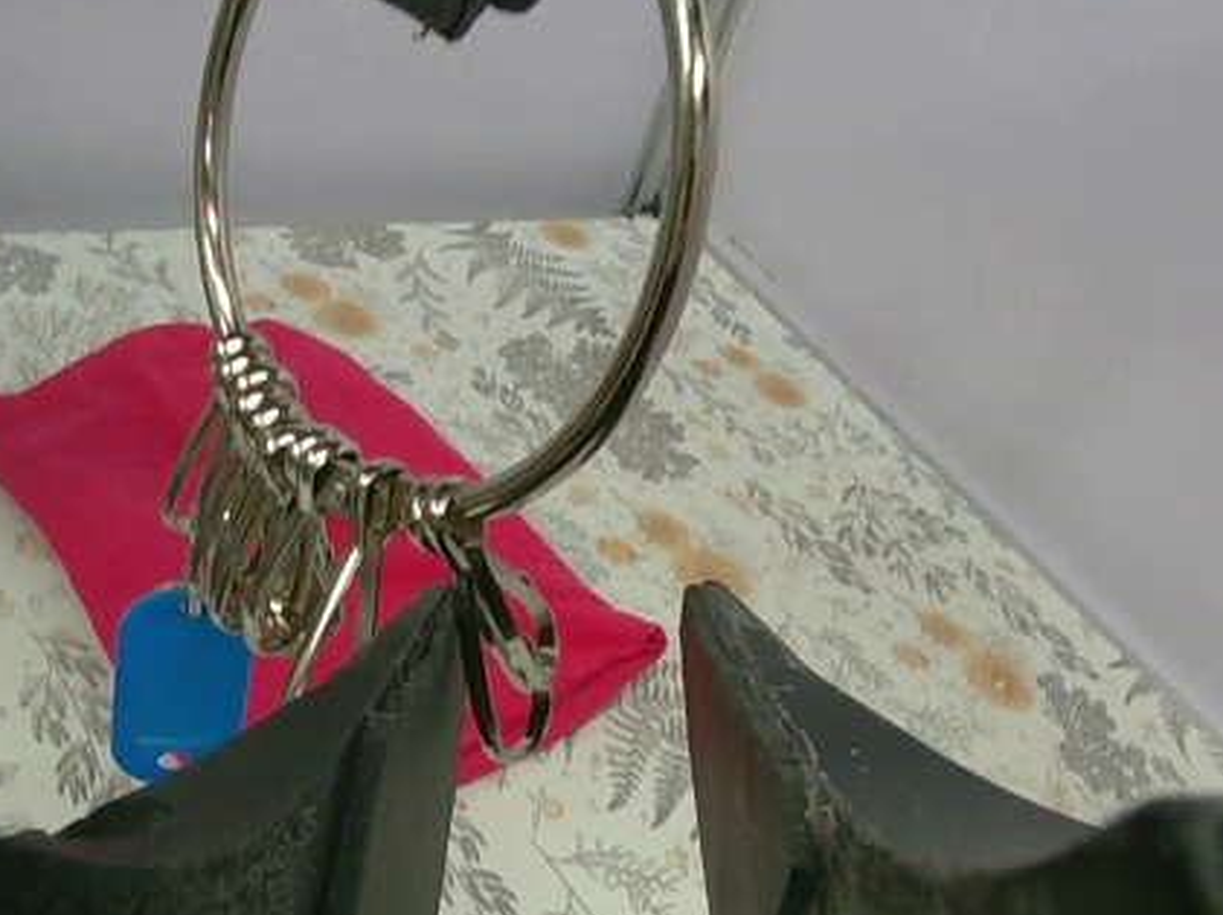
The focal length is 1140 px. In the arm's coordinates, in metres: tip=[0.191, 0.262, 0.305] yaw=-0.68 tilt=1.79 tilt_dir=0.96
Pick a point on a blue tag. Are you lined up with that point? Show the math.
Blue tag: at (181, 669)
Spot straight below the gripper: below the picture
Error right in the picture ≈ -0.054 m
Error up in the picture ≈ 0.022 m
Picture right, in the arm's axes = (cos(yaw), sin(yaw)) = (cos(-0.68), sin(-0.68)) = (0.778, -0.629)
Picture up, in the arm's axes = (-sin(yaw), cos(yaw)) = (0.629, 0.778)
Move = error right * picture right + error up * picture up = -0.054 * (0.778, -0.629) + 0.022 * (0.629, 0.778) = (-0.028, 0.051) m
Target = tip + move = (0.191, 0.262) + (-0.028, 0.051) = (0.163, 0.313) m
Length of the move = sqrt((-0.028)^2 + 0.051^2) = 0.058 m
Lined up (within 0.02 m)? 0.058 >= 0.02, so no
